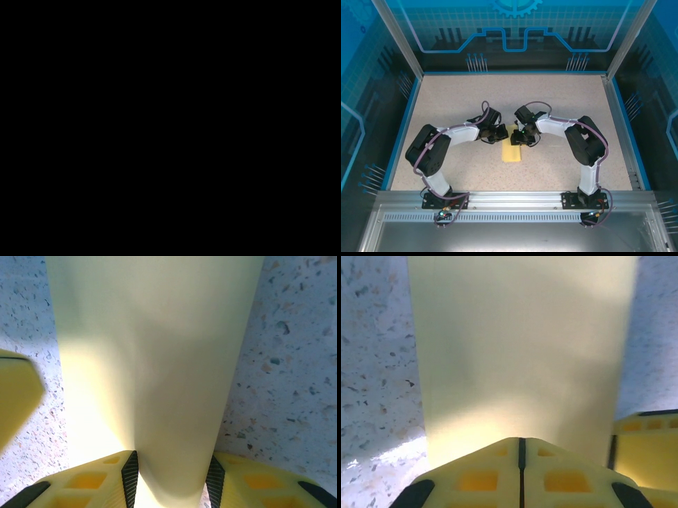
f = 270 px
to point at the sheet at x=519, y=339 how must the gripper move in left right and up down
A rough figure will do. Left: 2 millimeters / up: 25 millimeters.
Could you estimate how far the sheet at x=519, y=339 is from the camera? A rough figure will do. 115 millimeters.
